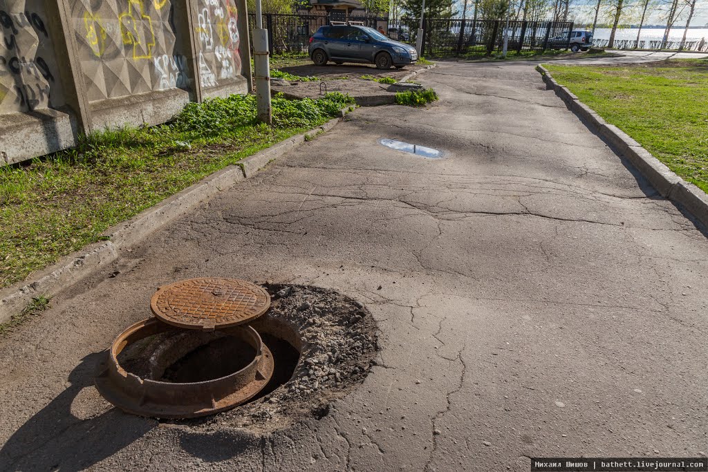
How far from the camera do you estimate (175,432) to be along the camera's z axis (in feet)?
7.84

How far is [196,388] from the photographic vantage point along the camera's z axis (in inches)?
101

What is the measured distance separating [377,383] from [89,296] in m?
2.37

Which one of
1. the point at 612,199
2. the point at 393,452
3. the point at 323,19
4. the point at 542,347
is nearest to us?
the point at 393,452

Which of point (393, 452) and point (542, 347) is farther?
point (542, 347)

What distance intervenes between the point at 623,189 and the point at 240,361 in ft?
18.0

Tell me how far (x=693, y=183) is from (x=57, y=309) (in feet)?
22.9

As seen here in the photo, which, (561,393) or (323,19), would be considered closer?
(561,393)

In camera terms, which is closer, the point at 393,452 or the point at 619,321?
the point at 393,452

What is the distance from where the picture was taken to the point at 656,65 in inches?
1041

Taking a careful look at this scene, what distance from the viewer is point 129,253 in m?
4.25

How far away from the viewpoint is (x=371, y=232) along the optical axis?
4.75 metres

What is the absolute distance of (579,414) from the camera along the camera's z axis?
2.51 meters

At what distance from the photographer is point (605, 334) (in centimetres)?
318

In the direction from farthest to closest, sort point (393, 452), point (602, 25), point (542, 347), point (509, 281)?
point (602, 25) → point (509, 281) → point (542, 347) → point (393, 452)

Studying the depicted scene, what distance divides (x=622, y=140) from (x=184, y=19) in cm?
809

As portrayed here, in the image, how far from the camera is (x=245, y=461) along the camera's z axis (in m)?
2.22

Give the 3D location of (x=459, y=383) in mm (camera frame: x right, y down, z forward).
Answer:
(610, 856, 2707)

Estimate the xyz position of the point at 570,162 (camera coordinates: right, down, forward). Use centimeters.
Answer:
(340, -115, 738)

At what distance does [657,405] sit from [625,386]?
176 mm

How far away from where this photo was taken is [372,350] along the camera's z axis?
298cm

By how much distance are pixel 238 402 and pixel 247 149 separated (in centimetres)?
500

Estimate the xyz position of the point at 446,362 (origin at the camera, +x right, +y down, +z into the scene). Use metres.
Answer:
(0.57, 0.78, 2.88)
